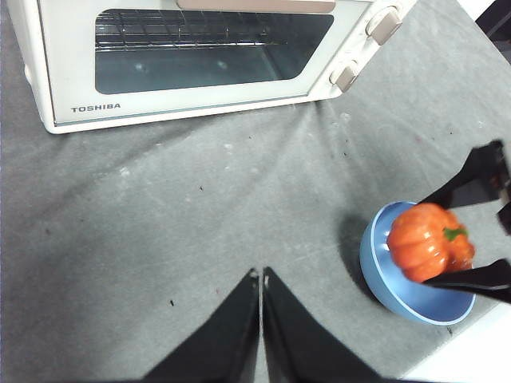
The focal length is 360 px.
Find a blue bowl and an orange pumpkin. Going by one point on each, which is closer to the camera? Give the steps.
Blue bowl: pixel (419, 302), depth ≈ 40.8 cm
Orange pumpkin: pixel (428, 243), depth ≈ 33.8 cm
Comparison: 33.8 < 40.8
Closer: orange pumpkin
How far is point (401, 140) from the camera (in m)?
0.563
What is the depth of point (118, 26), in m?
0.395
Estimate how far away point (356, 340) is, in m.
0.375
